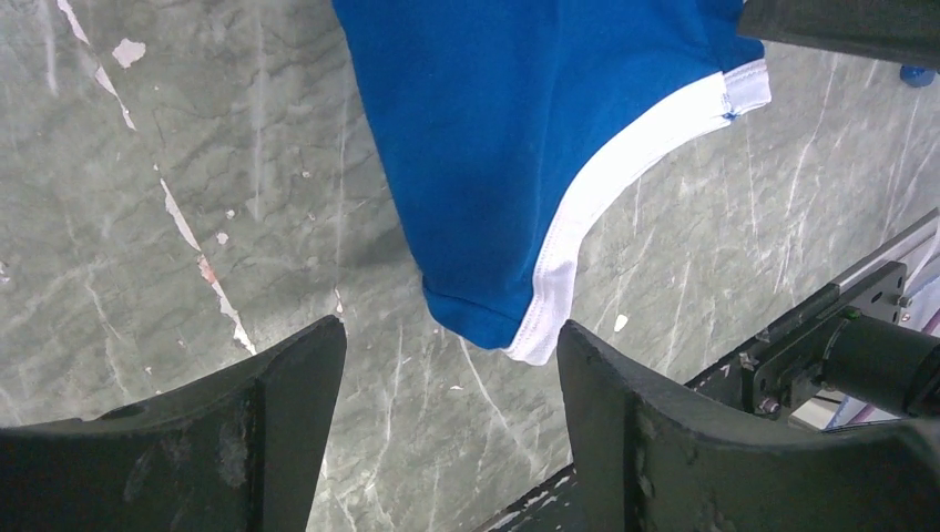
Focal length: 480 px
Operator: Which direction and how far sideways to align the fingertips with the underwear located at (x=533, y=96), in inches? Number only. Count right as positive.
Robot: 1.1
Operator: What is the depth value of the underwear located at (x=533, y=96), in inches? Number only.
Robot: 6.6
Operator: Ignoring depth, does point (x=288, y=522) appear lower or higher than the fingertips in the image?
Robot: lower
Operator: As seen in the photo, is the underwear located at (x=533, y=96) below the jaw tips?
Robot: no
